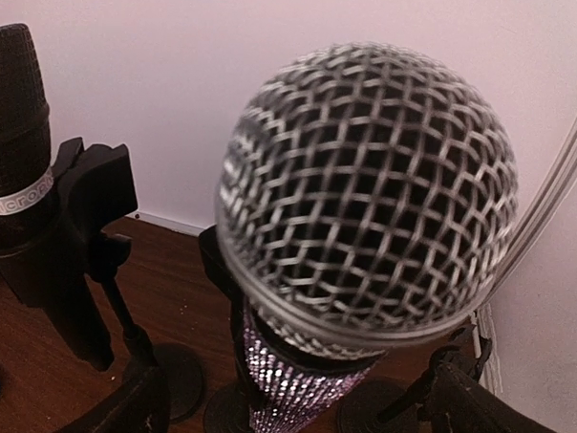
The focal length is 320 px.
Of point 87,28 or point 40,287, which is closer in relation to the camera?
point 40,287

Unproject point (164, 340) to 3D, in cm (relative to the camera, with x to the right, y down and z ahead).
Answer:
(-17.3, 17.3, 40.9)

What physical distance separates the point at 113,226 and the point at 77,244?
486 millimetres

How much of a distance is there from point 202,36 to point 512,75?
0.409m

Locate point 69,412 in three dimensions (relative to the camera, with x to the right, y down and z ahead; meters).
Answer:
(-0.283, 0.252, 0.298)

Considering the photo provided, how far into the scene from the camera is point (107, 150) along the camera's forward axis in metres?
0.158

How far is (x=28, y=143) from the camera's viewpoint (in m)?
0.090

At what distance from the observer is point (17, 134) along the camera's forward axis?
0.085m

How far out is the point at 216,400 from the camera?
344mm

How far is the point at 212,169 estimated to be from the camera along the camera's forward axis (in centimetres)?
51.4

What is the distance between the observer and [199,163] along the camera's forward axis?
51.1 centimetres

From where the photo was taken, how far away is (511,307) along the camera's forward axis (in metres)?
0.461

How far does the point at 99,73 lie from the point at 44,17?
168mm

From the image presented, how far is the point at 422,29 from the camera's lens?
316 millimetres

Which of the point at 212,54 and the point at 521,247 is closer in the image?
the point at 212,54

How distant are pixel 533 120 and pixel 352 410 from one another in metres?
0.453

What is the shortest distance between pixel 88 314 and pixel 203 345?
11.03 inches

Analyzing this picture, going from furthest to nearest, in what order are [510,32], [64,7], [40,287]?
[64,7] → [510,32] → [40,287]

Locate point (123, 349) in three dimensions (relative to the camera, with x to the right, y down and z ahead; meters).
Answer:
(-0.230, 0.185, 0.386)

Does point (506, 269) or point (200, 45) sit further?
point (506, 269)

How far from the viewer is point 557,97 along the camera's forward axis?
310mm

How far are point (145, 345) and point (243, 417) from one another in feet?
0.499

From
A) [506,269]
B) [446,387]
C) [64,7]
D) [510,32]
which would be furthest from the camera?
[506,269]
